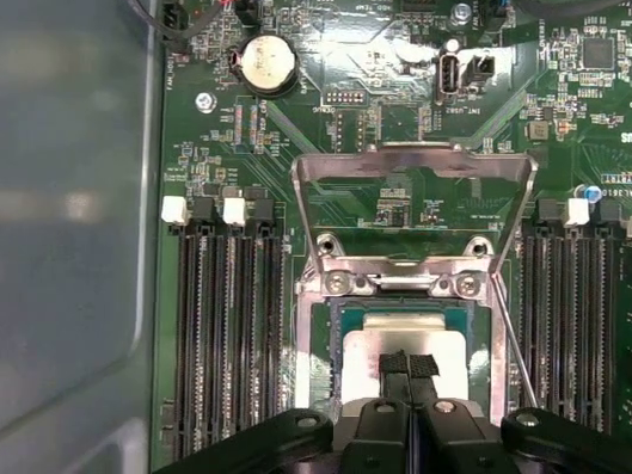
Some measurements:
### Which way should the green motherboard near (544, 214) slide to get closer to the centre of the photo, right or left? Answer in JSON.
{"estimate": "left"}

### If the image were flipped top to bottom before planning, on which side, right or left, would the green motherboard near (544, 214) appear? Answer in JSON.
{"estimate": "right"}

